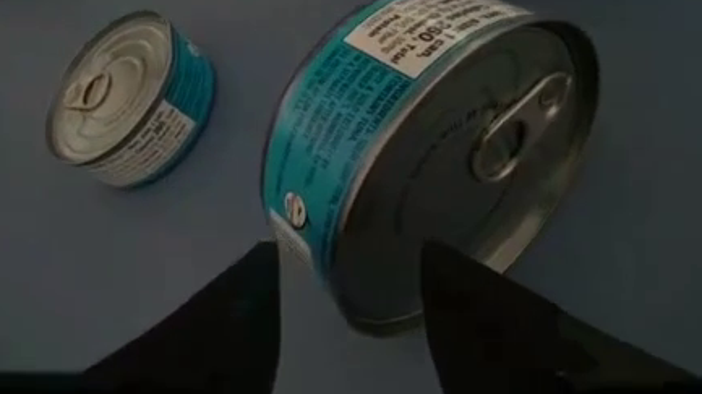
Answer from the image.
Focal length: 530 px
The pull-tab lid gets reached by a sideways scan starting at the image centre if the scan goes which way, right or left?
right
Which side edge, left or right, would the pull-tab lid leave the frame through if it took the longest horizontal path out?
left
